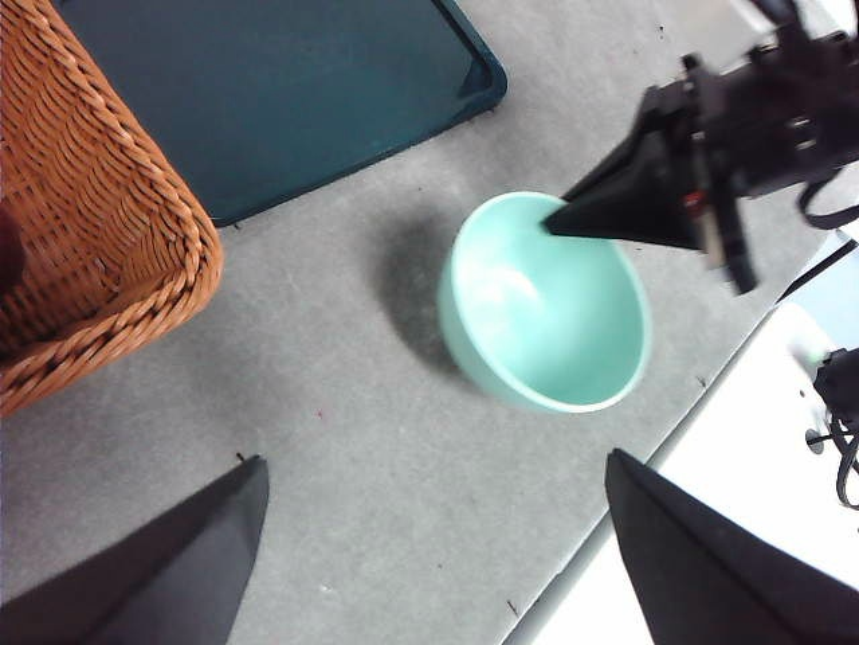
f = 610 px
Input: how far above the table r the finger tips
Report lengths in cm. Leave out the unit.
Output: 19
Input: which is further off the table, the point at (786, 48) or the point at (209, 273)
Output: point at (786, 48)
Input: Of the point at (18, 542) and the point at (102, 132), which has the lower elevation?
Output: point at (18, 542)
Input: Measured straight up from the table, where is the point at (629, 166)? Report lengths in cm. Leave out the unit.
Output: 10
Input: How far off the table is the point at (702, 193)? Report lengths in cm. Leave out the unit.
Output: 14
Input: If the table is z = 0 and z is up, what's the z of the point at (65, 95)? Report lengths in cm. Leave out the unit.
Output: 5
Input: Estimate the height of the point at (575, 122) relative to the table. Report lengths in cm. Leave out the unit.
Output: 0
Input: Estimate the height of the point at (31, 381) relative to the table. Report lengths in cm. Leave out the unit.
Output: 6
